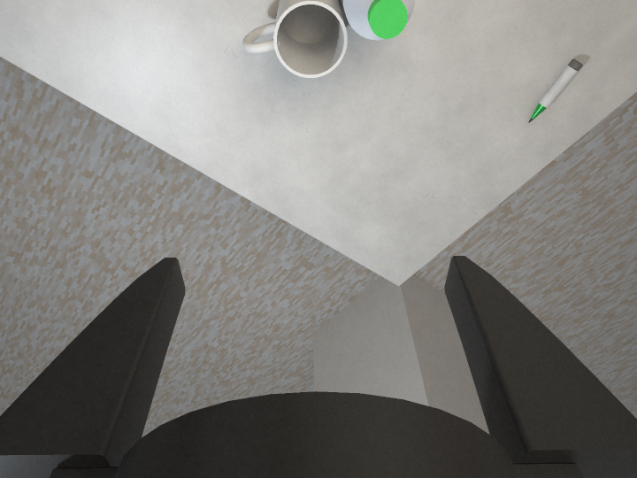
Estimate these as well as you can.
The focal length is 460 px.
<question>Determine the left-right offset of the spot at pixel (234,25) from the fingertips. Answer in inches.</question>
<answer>My estimate is 3.5 in to the left.</answer>
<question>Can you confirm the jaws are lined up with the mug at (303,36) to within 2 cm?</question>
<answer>no</answer>
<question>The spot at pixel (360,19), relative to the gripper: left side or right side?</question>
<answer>Easy: right.</answer>
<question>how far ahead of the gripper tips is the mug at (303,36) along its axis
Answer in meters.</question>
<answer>0.436 m forward.</answer>
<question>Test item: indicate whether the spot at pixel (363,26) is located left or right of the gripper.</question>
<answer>Hmm, right.</answer>
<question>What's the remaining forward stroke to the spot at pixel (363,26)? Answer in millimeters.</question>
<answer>The spot at pixel (363,26) is 304 mm ahead.</answer>
